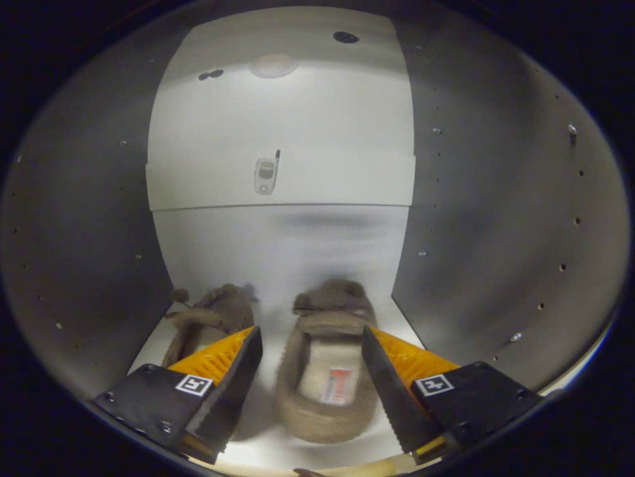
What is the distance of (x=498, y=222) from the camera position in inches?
4.38

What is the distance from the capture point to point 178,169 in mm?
217

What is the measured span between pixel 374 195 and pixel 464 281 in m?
0.150

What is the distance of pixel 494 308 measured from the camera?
0.108m

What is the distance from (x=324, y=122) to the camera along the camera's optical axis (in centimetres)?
21.3

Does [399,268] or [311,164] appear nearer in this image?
[311,164]

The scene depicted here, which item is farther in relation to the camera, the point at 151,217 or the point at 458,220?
the point at 151,217

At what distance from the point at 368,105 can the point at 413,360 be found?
27.9 centimetres

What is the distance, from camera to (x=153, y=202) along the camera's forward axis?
0.228m

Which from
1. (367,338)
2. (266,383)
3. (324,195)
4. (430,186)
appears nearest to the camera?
(367,338)

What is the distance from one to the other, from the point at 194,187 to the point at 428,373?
29.5 cm

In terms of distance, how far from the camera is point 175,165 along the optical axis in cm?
21.5

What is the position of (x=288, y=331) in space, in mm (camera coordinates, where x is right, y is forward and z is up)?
(-35, 233, -125)

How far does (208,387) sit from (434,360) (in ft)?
0.359

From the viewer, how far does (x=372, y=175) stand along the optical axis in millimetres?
238

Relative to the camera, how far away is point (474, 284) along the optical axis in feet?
0.444

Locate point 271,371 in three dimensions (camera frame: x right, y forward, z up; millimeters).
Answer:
(-46, 171, -149)

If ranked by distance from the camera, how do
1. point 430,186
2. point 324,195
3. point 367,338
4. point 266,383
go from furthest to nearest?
point 324,195 > point 430,186 > point 266,383 > point 367,338

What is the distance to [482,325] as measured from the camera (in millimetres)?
116

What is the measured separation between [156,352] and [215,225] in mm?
199

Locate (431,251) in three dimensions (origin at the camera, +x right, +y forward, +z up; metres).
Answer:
(0.119, 0.205, -0.014)

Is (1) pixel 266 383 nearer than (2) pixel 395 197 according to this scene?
Yes

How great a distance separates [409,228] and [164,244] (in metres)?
0.335
